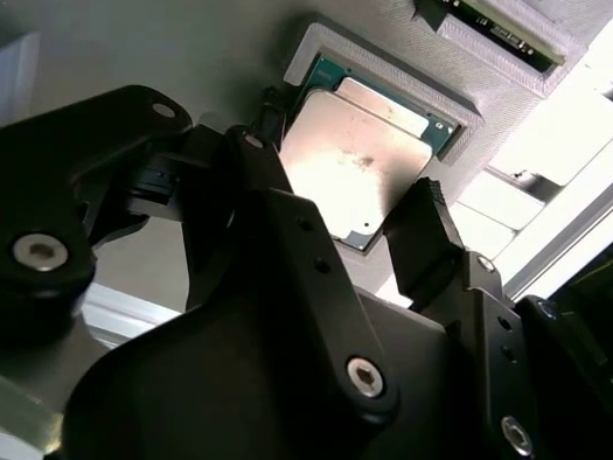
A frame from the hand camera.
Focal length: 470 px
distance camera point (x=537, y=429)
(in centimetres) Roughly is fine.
About 8 centimeters.
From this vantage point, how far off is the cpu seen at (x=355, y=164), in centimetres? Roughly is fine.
Around 14 centimeters.
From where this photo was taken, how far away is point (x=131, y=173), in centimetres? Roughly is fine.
Somewhere near 10 centimeters.
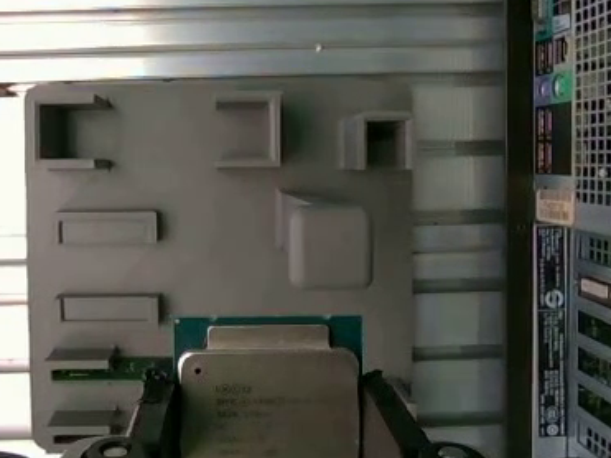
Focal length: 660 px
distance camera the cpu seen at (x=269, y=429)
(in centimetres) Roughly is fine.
About 15 centimeters.
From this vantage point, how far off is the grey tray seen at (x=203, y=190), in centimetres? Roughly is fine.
Around 36 centimeters.
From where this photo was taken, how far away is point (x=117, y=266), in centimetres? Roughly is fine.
Somewhere near 36 centimeters.
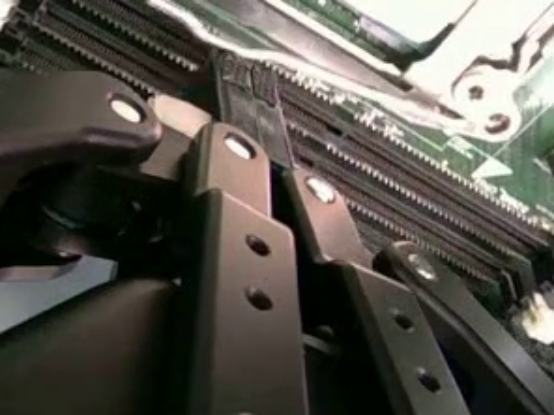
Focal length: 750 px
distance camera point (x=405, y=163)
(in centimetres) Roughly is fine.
About 18 centimeters.
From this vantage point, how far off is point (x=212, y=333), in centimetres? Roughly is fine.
Around 8 centimeters.
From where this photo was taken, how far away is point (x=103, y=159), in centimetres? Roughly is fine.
Somewhere near 11 centimeters.
